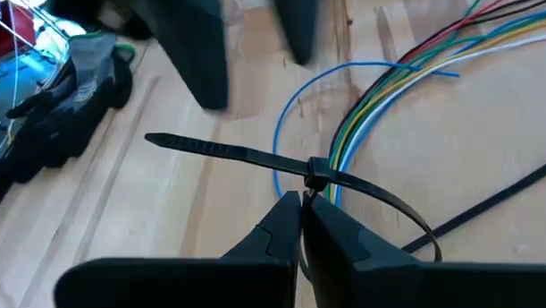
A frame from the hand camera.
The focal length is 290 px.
Along the camera's viewing axis, point <424, 124> is 0.195 m out.
Relative to the camera, point <276, 115> sits at a depth of 0.255 m.
In terms of distance to the camera, between point <438, 227> and point <55, 258> the larger belongs to point <55, 258>.
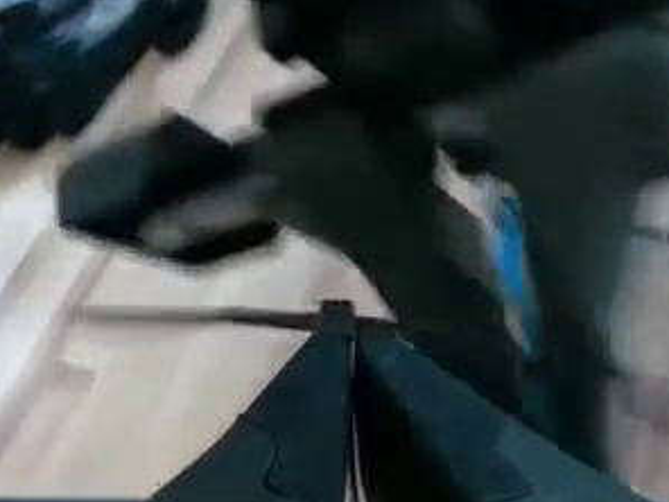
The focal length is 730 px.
Along the camera's viewing axis, point <186, 152> is 0.163 m out.
Relative to the camera, point <157, 331> sits at a depth of 0.283 m.
In terms of distance to the camera, between point <215, 224> and point <41, 283> the larger belongs to point <41, 283>.
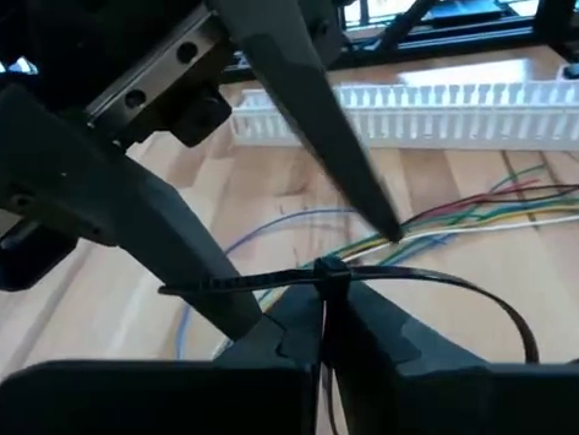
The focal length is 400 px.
Along the camera's viewing axis, point <93, 150> is 0.098 m out.
Relative to the camera, point <99, 136> sits at a depth of 0.107 m.
In terms of distance to the camera, between point <339, 120> and point <425, 268> the larger belongs to point <425, 268>.
